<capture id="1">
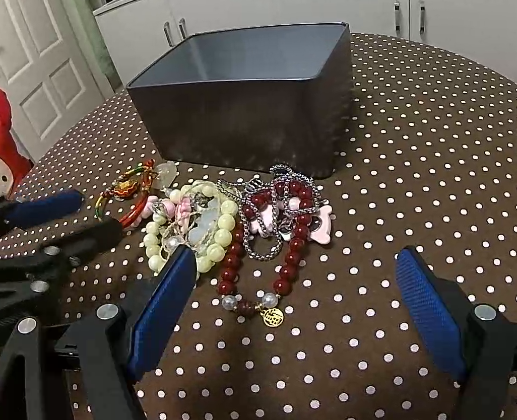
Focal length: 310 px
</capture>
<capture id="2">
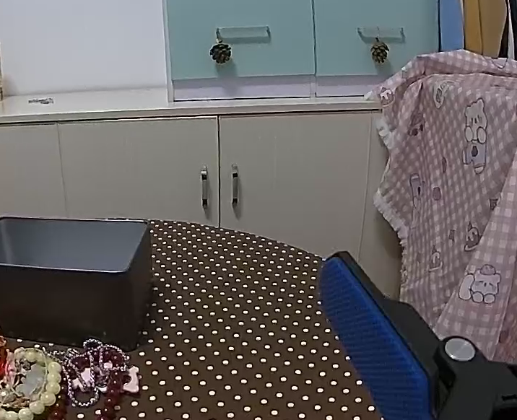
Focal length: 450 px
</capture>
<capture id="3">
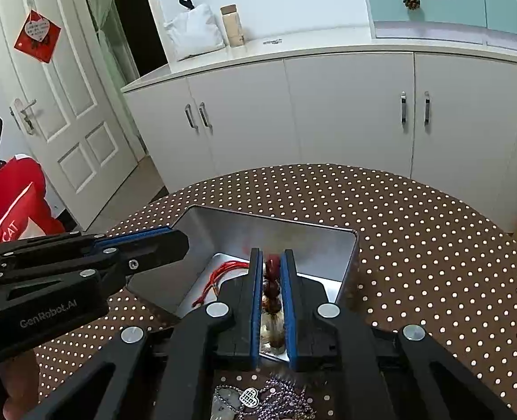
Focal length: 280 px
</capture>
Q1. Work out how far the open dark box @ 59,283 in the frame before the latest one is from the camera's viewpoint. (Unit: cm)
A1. roughly 28.4 centimeters

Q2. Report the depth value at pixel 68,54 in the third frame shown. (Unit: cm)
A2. roughly 136.4 centimeters

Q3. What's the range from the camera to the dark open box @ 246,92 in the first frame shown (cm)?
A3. roughly 15.8 centimeters

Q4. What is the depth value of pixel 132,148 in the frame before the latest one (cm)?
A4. roughly 98.2 centimeters

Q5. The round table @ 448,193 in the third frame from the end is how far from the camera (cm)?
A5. roughly 15.7 centimeters

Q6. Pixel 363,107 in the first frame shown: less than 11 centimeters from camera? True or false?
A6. false

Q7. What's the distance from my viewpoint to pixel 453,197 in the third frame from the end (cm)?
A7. roughly 15.5 centimeters

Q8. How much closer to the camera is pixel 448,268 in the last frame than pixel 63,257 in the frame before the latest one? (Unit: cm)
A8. 18.4 centimeters

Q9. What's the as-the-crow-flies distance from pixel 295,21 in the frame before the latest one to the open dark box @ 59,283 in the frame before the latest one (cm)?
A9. roughly 92.7 centimeters

